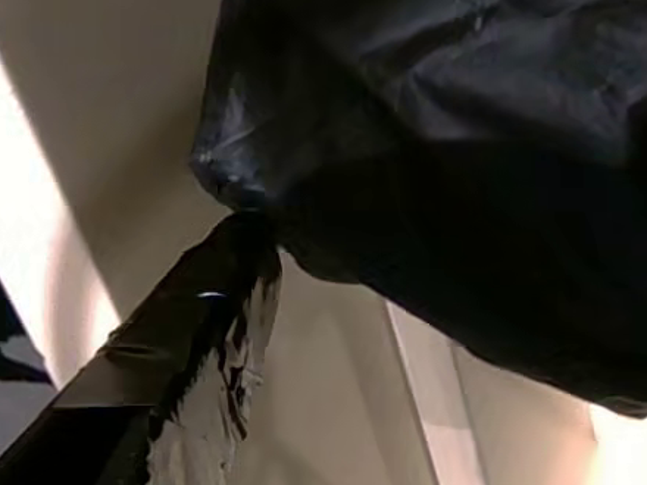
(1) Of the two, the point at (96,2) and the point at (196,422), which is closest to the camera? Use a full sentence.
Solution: Of the point at (96,2) and the point at (196,422), the shallower in depth is the point at (196,422).
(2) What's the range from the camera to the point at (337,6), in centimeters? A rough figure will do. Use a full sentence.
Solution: The distance from the camera to the point at (337,6) is 11 centimeters.
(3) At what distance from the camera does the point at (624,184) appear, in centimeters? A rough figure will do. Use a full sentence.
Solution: From the lens, the point at (624,184) is about 12 centimeters away.
